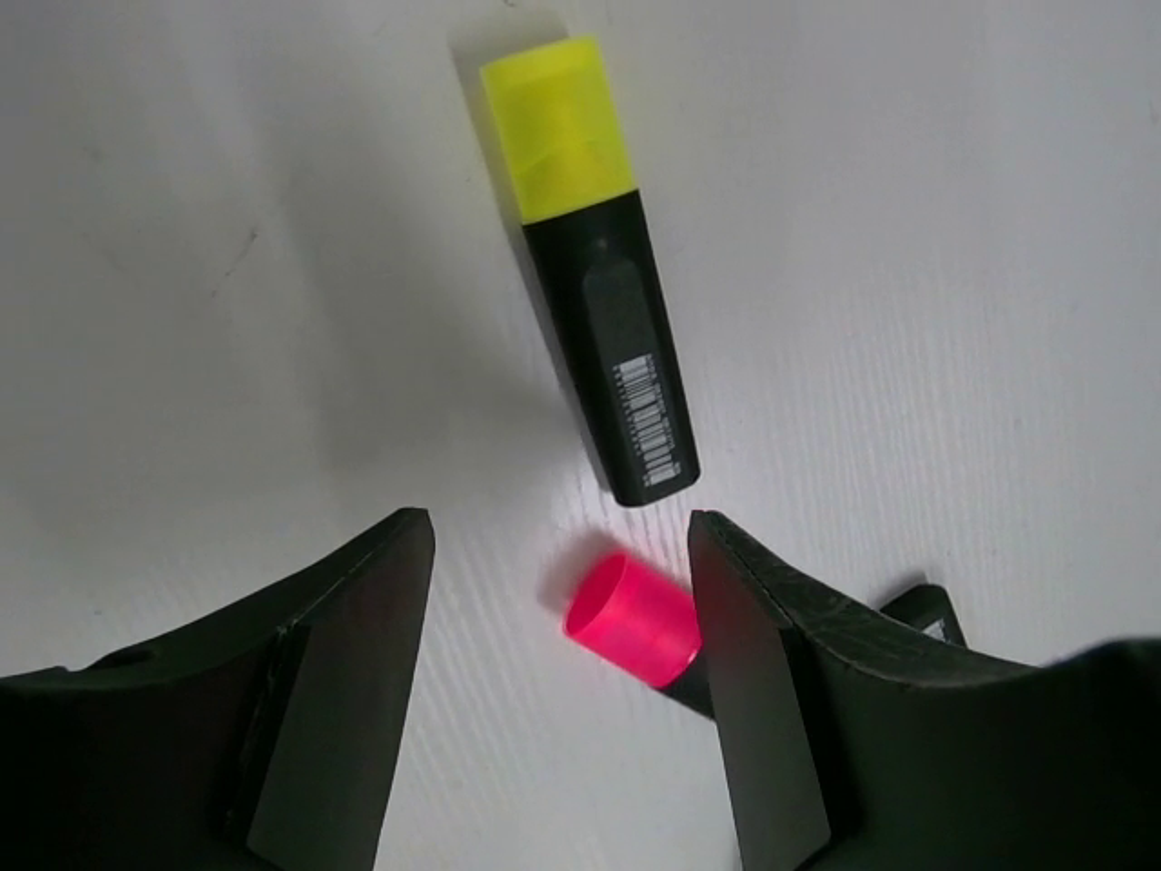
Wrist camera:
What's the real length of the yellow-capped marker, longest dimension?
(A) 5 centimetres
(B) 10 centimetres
(B) 10 centimetres
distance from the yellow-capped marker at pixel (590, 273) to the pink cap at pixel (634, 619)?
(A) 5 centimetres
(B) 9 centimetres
(B) 9 centimetres
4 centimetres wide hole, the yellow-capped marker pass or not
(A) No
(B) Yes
(B) Yes
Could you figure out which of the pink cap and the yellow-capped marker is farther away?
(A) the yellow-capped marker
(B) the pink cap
(B) the pink cap
